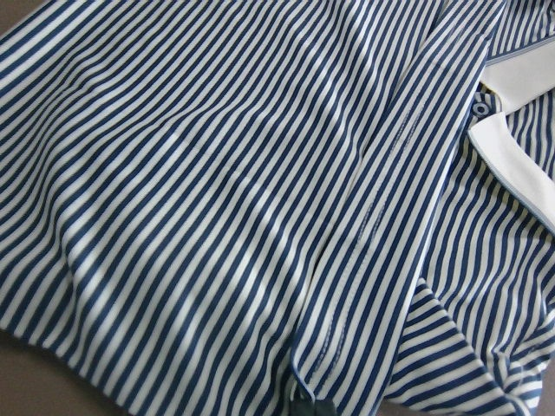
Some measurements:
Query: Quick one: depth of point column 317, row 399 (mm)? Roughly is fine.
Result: Around 163 mm.
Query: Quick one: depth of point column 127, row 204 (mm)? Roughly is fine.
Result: Around 186 mm.
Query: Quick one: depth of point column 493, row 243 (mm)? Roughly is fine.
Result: Around 224 mm.
